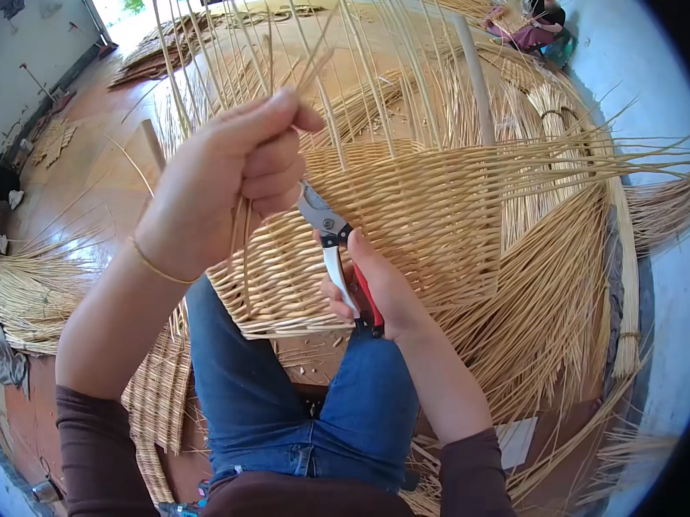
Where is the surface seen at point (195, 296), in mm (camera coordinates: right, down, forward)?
(-241, 64, 383)

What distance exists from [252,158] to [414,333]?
0.744 ft

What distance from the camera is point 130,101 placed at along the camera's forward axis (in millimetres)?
1105

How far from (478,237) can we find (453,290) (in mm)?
81

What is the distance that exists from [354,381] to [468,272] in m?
0.251

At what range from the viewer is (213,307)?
37.3cm

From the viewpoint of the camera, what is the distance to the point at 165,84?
1.212m

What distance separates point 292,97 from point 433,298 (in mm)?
304

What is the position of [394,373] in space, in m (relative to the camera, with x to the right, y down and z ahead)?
(0.082, 0.183, 0.397)

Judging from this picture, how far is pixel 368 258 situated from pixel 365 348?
22.7 centimetres

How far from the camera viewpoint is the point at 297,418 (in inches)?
16.04

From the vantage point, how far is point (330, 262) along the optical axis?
0.281m

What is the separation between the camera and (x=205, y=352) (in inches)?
14.44

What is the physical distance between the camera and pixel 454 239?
0.315m

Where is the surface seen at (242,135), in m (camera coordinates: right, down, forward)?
(-0.052, -0.064, 0.121)

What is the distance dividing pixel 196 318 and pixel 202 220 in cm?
32.9

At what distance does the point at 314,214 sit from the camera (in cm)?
28.1

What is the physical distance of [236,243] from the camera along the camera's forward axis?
0.158m
